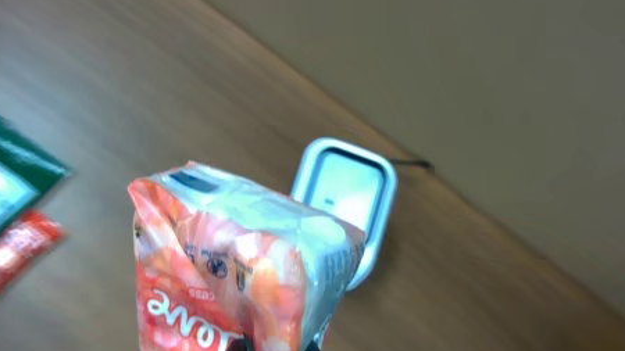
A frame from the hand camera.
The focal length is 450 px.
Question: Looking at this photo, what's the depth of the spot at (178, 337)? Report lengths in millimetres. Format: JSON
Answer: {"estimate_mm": 106}

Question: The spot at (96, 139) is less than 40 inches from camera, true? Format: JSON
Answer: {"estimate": true}

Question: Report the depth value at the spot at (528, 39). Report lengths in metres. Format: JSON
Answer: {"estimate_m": 0.395}

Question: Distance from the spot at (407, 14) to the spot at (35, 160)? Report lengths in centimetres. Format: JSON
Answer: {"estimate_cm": 38.0}

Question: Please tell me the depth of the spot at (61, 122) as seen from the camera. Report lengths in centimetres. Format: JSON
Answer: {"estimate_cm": 44.0}

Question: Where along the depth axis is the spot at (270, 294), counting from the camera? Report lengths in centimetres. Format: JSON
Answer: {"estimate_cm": 7.9}

